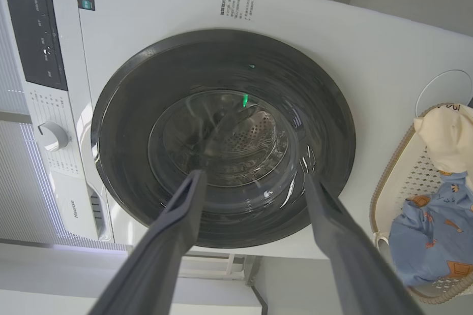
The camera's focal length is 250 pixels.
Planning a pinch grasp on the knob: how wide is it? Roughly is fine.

Just about 50 millimetres.

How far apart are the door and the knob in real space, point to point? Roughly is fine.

~185 millimetres

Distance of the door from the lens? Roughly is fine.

It's about 390 millimetres away.

